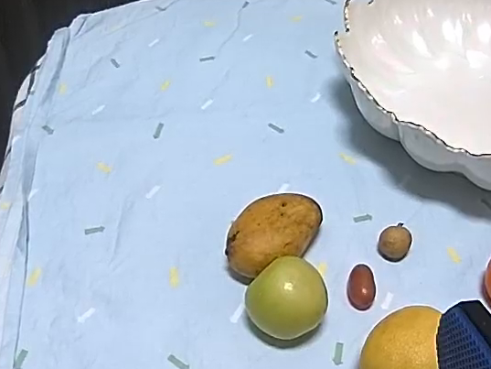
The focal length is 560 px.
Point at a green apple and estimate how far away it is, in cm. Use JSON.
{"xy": [286, 296], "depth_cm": 30.1}
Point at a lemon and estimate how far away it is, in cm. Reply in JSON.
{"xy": [400, 357], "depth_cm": 25.9}
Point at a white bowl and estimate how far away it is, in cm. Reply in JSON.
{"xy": [488, 81], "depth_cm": 49.3}
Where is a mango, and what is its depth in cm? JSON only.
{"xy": [274, 231], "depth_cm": 34.6}
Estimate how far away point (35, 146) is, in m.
0.452
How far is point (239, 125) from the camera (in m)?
0.470
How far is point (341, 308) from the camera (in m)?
0.336
